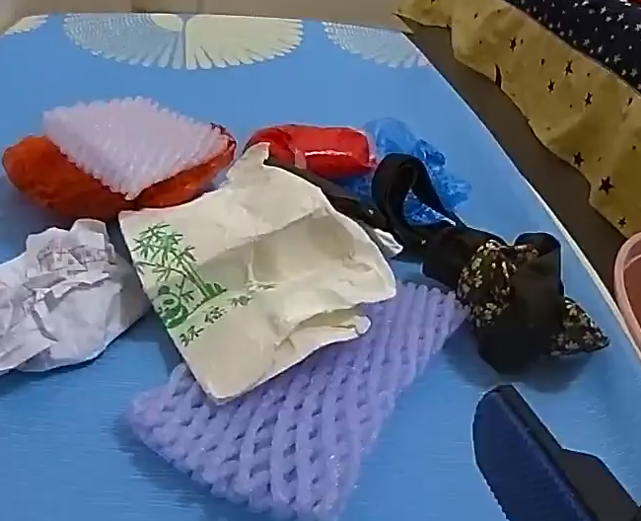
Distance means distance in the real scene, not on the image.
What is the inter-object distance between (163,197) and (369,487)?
6.75 inches

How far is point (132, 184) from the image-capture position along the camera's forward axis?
267 mm

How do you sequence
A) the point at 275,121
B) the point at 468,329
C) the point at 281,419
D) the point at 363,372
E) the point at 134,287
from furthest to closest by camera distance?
the point at 275,121 > the point at 468,329 > the point at 134,287 > the point at 363,372 > the point at 281,419

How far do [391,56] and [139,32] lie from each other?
27.1 cm

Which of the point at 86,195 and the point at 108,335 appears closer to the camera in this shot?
the point at 108,335

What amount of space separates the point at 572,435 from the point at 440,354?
0.236ft

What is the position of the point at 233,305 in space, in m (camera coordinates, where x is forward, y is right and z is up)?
(0.245, -0.035, -0.018)

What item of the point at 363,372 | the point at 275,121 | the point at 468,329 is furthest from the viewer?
the point at 275,121

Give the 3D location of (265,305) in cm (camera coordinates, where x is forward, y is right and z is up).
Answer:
(23.5, -2.1, -1.7)

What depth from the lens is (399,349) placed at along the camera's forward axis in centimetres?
24.5

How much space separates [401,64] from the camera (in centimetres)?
59.6

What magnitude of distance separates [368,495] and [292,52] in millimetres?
494

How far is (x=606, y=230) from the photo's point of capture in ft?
2.286

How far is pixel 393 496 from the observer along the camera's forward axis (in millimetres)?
207

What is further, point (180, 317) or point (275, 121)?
point (275, 121)

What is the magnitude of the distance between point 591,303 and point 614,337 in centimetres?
2.9

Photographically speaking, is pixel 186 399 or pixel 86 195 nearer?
pixel 186 399

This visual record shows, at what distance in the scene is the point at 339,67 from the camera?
582 mm

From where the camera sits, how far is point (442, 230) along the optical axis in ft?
1.013

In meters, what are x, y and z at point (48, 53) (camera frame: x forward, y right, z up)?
(0.524, -0.261, 0.201)

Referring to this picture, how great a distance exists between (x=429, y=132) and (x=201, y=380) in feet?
1.041

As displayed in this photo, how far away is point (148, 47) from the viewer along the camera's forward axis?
1.873 feet

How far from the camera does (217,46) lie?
0.592 meters
